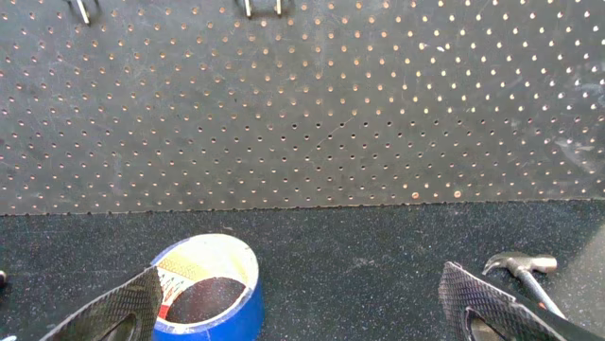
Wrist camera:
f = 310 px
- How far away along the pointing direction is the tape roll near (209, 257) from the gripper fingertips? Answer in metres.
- Approx. 0.139 m.
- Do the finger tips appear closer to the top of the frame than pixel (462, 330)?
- Yes.
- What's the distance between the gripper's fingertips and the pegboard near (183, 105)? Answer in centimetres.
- Around 28.4 cm, I'd say.
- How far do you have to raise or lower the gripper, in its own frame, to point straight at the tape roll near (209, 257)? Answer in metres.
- Go 0.128 m down.
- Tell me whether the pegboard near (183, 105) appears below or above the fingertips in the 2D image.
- The pegboard near (183, 105) appears above the fingertips in the 2D image.
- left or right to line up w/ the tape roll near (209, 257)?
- That's left.
